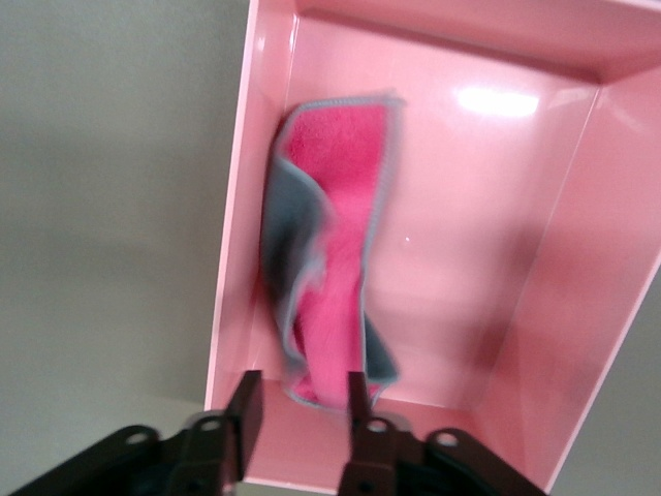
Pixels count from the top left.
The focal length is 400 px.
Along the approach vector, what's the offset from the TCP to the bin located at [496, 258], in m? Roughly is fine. 0.17 m.
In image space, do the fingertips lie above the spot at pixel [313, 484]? Yep.
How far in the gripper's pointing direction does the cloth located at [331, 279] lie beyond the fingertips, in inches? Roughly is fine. 5 in.
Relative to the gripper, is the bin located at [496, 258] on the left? Nope.
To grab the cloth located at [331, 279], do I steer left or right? Right.
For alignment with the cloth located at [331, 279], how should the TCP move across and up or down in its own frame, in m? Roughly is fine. Right 0.01 m, up 0.02 m.
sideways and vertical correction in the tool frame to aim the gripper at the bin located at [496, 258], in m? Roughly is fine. Right 0.15 m, up 0.03 m.
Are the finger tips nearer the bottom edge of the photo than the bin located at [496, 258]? Yep.
